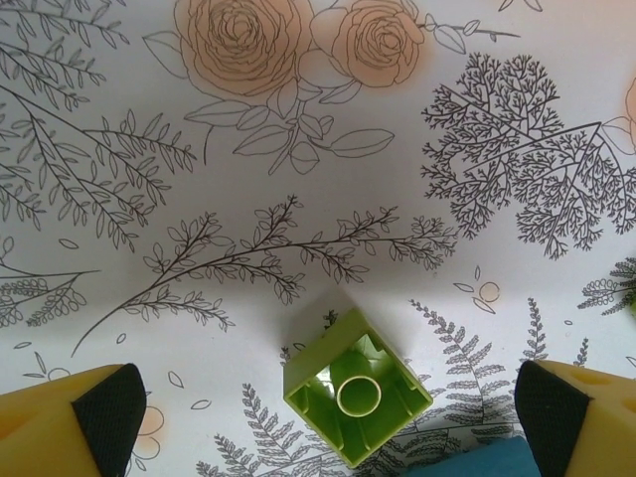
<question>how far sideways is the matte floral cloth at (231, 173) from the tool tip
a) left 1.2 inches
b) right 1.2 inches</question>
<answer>a)</answer>
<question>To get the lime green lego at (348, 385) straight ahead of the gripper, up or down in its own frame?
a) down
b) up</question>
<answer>a)</answer>
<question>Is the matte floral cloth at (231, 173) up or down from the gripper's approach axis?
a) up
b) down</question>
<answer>a)</answer>
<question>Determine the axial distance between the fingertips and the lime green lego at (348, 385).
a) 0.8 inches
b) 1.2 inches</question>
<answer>a)</answer>
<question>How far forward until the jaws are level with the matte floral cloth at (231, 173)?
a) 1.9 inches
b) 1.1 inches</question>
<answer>a)</answer>
